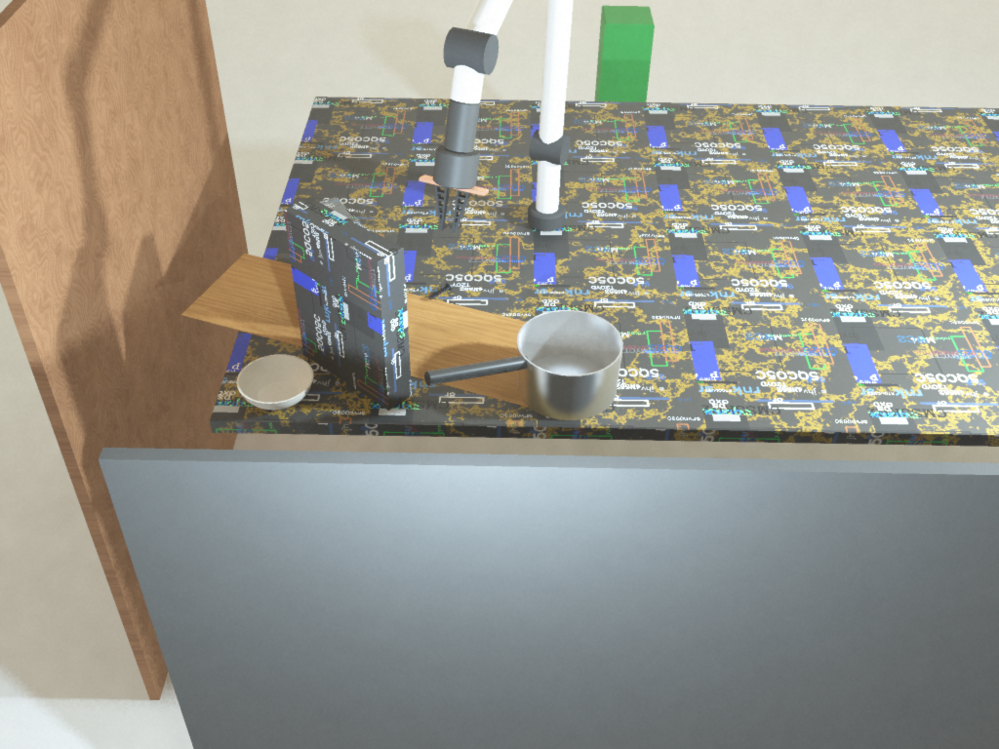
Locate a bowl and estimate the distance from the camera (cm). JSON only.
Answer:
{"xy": [275, 381], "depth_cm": 174.6}

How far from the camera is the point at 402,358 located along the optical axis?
1.663 m

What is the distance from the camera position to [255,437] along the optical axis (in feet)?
9.111

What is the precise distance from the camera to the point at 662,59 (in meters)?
4.618

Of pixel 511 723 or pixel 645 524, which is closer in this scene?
pixel 645 524

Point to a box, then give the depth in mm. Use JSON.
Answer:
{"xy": [350, 300], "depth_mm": 1614}

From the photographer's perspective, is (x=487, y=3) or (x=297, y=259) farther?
(x=297, y=259)

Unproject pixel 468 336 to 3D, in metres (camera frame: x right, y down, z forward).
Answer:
(-0.054, -0.066, 1.849)

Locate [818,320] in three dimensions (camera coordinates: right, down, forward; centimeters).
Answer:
(57.3, -9.7, 189.9)

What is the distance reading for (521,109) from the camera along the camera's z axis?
2518 millimetres

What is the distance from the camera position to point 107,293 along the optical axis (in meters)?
1.853

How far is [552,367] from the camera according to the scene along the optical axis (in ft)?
5.848

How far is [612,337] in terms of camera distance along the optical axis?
1.732m

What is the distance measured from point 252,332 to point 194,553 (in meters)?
0.586

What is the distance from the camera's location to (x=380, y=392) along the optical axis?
66.43 inches

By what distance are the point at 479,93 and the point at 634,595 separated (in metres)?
0.748

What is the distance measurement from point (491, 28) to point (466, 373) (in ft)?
1.658

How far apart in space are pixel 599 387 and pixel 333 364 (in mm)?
444

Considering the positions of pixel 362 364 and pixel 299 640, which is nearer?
pixel 299 640
